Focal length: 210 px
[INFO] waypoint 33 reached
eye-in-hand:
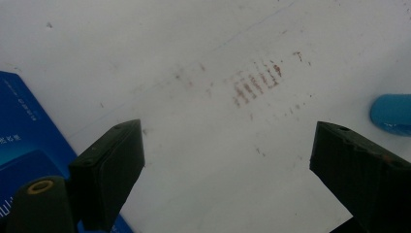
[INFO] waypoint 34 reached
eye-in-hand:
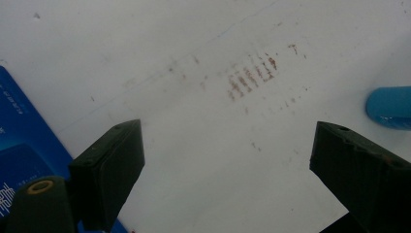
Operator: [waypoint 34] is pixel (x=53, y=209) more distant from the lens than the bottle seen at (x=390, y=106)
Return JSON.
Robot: {"value": false}
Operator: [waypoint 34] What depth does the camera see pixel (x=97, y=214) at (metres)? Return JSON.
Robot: {"value_m": 0.066}
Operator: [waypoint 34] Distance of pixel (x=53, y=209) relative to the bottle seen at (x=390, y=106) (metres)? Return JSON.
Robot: {"value_m": 0.327}
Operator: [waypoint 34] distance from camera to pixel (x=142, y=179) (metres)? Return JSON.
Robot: {"value_m": 0.252}
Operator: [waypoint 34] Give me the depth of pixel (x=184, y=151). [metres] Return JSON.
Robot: {"value_m": 0.256}
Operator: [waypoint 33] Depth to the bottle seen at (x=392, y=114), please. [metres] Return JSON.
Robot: {"value_m": 0.253}
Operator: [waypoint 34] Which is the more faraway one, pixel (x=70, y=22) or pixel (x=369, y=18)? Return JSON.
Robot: {"value": "pixel (x=369, y=18)"}
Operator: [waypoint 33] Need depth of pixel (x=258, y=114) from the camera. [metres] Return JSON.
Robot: {"value_m": 0.267}
